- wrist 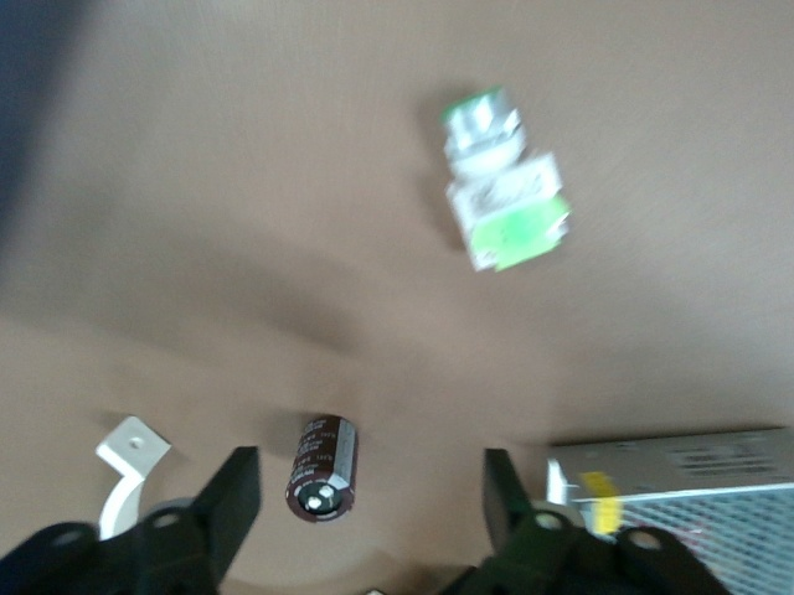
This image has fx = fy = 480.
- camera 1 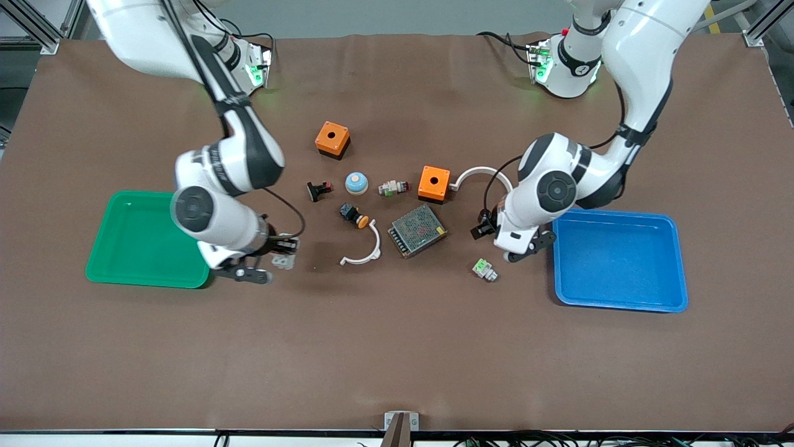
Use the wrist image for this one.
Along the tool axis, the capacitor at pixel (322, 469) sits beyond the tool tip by 3.9 centimeters.
